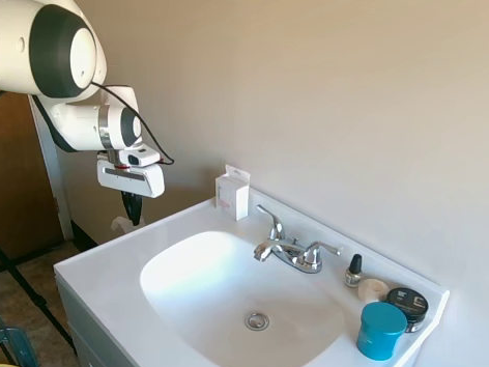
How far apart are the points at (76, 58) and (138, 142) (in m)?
0.508
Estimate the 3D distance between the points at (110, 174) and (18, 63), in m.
0.590
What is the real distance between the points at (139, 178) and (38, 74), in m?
0.531
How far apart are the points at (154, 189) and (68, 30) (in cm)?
53.3
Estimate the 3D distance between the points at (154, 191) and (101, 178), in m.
0.186
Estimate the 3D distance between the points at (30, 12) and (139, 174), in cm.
54.6
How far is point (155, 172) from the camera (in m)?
0.964
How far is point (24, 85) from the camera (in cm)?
47.1
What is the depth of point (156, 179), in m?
0.967
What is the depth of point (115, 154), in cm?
95.3
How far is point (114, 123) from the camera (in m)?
0.833
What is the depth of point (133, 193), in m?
1.020
